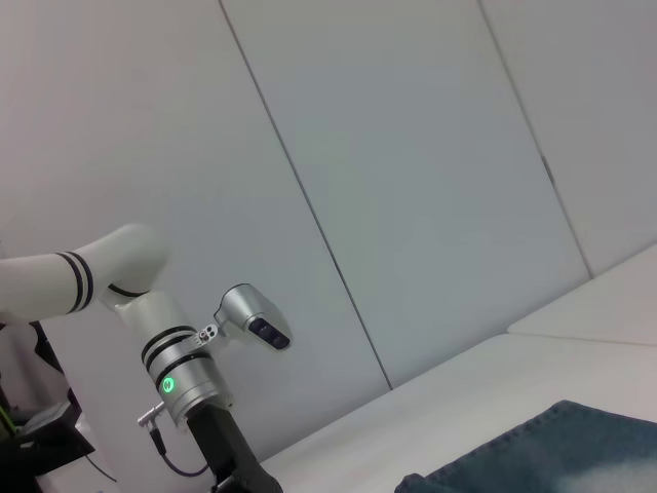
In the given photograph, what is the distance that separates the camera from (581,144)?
3.310 ft

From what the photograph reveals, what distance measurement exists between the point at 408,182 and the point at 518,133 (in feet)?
0.667

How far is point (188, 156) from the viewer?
2.785 ft

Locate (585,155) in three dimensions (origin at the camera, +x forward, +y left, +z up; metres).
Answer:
(1.010, -0.404, 0.149)

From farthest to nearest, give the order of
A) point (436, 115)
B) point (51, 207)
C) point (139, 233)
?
1. point (436, 115)
2. point (51, 207)
3. point (139, 233)

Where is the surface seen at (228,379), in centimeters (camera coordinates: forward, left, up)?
(84.9, 14.4, -17.9)

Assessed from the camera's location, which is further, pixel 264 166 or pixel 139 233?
pixel 264 166

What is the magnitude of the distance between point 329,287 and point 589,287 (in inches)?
16.24

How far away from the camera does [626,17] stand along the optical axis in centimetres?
104.2

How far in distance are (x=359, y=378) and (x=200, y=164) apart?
0.376 m

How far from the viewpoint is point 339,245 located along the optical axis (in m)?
0.897

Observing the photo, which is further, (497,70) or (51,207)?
(497,70)

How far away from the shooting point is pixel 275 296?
870mm

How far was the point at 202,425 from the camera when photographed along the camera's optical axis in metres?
0.558

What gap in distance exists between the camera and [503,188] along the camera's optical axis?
0.971m

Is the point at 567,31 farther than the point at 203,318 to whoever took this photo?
Yes

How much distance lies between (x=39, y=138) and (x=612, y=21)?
0.896 metres

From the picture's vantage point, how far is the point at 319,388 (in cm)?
88.1

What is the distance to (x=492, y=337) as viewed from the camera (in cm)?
93.5

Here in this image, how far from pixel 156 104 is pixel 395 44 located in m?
0.361

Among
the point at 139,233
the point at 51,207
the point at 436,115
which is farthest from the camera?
the point at 436,115

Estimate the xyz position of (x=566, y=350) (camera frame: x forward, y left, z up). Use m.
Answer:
(0.760, -0.280, -0.124)
